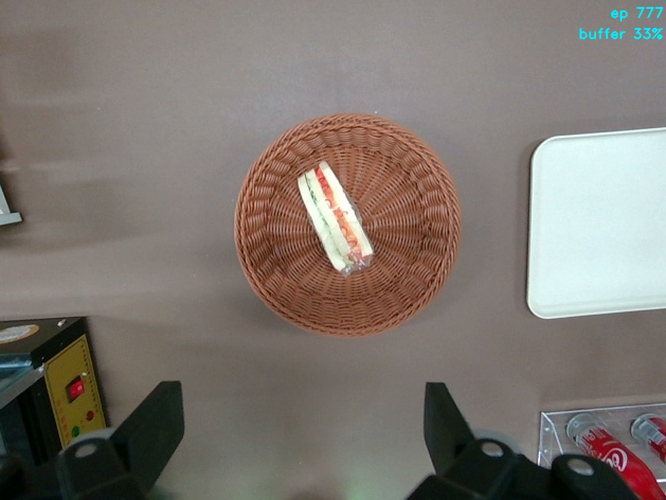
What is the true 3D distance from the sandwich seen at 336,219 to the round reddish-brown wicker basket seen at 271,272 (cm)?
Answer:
The distance is about 14.1 centimetres.
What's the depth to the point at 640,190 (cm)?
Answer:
That's 57.5 centimetres.
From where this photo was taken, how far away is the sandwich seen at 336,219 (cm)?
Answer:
48.3 centimetres from the camera.
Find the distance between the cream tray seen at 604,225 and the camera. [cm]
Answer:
58.6 centimetres, roughly.
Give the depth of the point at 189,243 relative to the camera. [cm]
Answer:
Roughly 58.9 centimetres.
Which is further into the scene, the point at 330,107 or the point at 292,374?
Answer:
It would be the point at 292,374.
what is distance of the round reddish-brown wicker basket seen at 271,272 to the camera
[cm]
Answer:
57.1 centimetres, roughly.
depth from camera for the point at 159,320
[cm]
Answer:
Maybe 61.6 centimetres.
